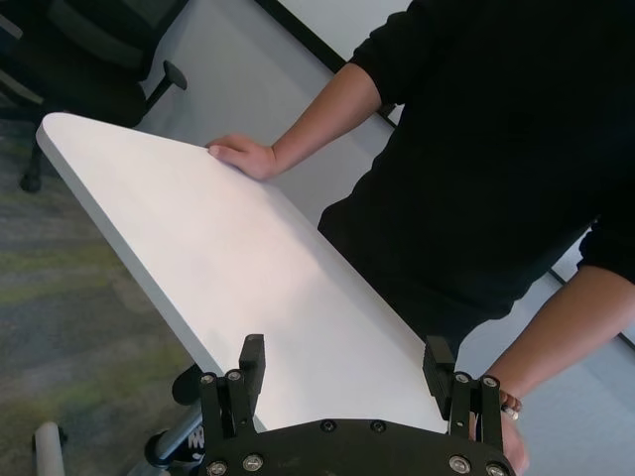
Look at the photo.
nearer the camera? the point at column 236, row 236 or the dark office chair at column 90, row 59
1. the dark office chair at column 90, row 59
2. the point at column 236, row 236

2. the point at column 236, row 236

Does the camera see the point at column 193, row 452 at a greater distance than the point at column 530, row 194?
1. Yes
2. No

1. Yes

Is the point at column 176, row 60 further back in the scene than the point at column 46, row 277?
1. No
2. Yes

2. Yes

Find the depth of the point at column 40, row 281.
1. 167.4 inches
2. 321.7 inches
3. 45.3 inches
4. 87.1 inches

3. 45.3 inches

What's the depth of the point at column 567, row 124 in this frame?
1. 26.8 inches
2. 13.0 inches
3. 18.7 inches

3. 18.7 inches

